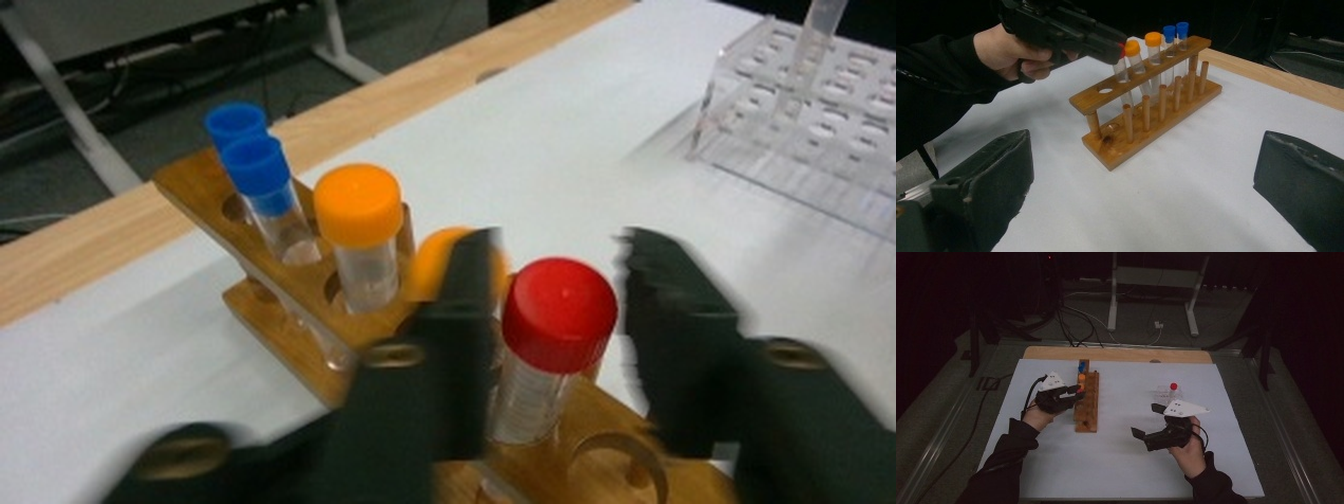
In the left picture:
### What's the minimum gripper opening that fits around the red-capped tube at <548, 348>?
0.6 inches

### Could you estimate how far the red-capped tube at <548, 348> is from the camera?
3.4 inches

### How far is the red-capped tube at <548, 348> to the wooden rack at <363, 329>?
3.1 inches

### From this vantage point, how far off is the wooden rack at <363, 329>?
5.8 inches

